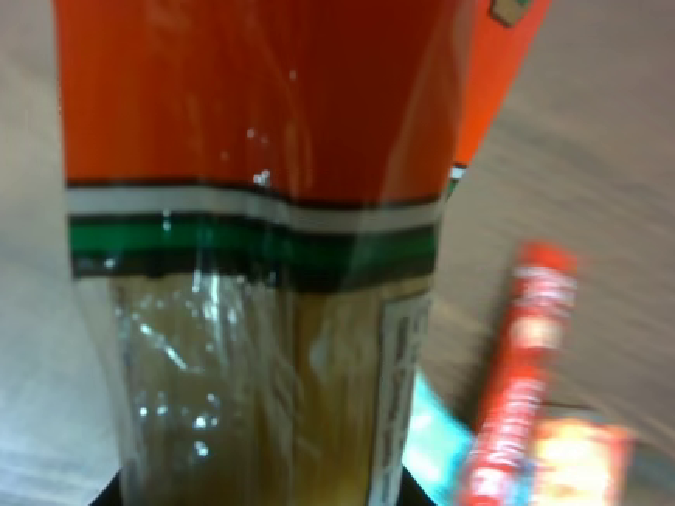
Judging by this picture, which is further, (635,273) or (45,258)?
(635,273)

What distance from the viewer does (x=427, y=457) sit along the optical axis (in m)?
0.286

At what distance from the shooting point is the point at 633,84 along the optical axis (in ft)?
1.012

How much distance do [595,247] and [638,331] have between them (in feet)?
0.207

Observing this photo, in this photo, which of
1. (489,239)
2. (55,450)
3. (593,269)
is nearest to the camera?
(55,450)

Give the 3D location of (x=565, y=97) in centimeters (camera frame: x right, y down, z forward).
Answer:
(12.6, -8.8, 29.7)

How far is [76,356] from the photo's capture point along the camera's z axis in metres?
0.238

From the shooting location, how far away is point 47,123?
0.222m

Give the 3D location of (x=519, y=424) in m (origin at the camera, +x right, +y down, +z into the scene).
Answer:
(0.100, 0.096, 0.297)

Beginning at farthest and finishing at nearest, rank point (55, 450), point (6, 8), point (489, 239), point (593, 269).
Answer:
point (593, 269) → point (489, 239) → point (55, 450) → point (6, 8)

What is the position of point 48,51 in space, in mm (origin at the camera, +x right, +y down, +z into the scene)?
(-135, -94, 218)

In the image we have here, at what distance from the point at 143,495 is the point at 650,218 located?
34.1cm

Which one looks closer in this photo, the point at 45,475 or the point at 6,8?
the point at 6,8

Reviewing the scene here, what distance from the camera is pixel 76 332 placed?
0.777 ft

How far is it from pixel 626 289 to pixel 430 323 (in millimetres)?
127

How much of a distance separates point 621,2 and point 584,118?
0.219 ft

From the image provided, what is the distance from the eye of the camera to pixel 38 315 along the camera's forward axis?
0.756 ft

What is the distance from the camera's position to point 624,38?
30.3 centimetres

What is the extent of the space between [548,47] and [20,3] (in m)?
0.271

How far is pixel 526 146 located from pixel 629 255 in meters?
0.096

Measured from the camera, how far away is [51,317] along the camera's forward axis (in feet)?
0.763

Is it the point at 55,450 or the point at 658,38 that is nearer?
the point at 55,450

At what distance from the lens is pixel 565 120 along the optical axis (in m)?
0.299
